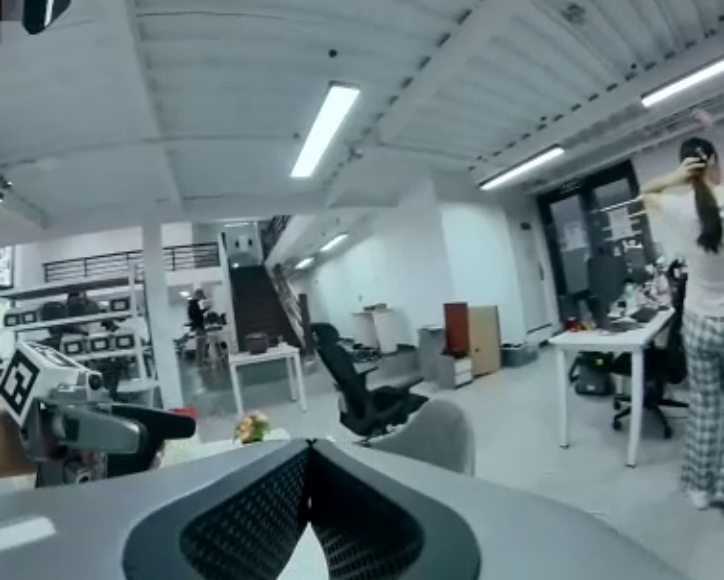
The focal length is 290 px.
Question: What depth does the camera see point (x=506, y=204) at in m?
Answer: About 4.61 m

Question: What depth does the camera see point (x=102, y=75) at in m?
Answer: About 1.20 m

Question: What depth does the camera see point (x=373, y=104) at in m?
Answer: About 2.41 m

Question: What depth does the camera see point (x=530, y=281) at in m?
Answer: About 4.67 m

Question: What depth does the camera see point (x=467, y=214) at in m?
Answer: About 4.18 m

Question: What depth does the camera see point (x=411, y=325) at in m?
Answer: About 4.70 m

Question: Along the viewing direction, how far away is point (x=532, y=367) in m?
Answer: About 3.61 m

